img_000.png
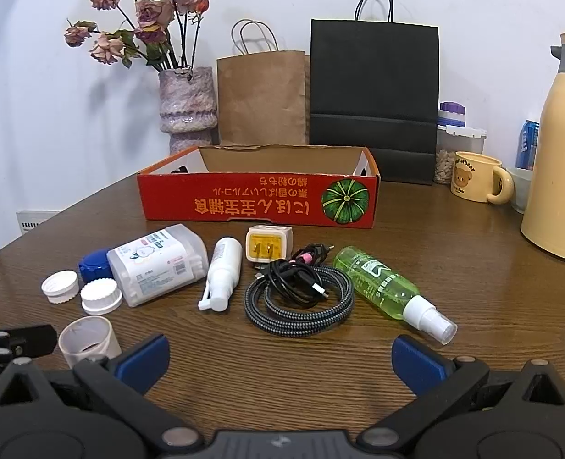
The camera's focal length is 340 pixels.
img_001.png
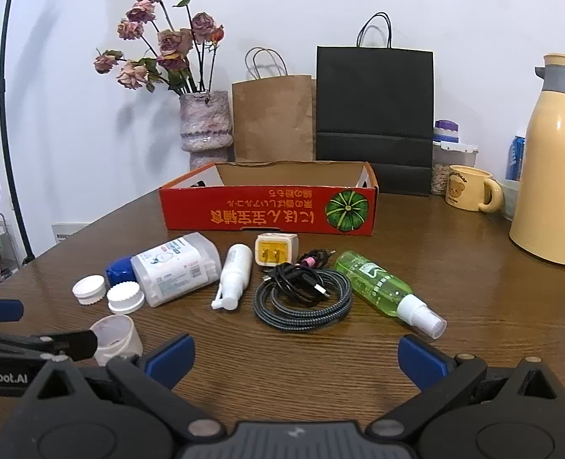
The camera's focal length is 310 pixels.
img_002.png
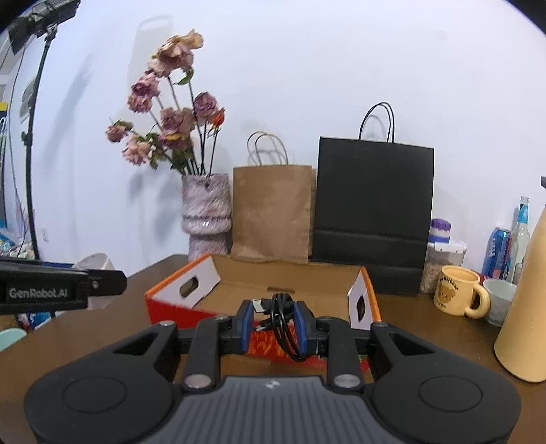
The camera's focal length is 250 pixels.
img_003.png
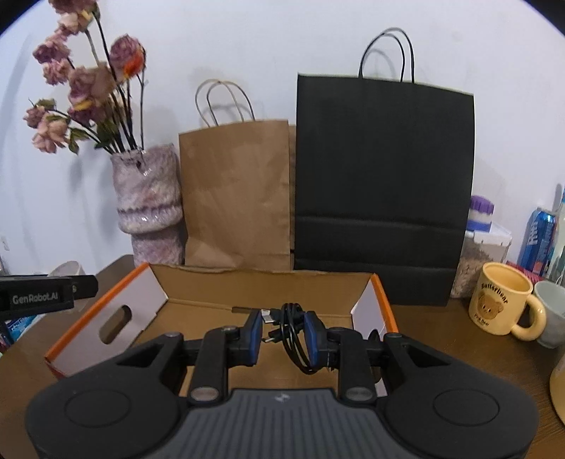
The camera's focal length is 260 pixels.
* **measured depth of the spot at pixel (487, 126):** 0.331 meters
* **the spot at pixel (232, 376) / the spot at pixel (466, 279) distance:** 0.377 meters
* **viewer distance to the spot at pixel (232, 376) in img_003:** 0.263 meters
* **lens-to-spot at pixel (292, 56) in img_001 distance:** 0.706 meters
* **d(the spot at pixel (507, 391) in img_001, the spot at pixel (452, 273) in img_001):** 0.304 meters
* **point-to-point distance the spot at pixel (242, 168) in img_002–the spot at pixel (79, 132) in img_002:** 0.891 meters
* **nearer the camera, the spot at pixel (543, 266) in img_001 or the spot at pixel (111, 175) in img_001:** the spot at pixel (543, 266) in img_001
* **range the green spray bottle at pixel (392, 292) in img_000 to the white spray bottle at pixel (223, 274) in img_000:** 0.141 meters
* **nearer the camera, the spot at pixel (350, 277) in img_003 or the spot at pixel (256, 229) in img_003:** the spot at pixel (350, 277) in img_003
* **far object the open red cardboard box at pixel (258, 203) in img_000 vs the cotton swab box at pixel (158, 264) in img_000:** the open red cardboard box
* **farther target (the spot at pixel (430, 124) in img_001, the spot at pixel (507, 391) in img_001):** the spot at pixel (430, 124) in img_001
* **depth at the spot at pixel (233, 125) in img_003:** 0.378 meters
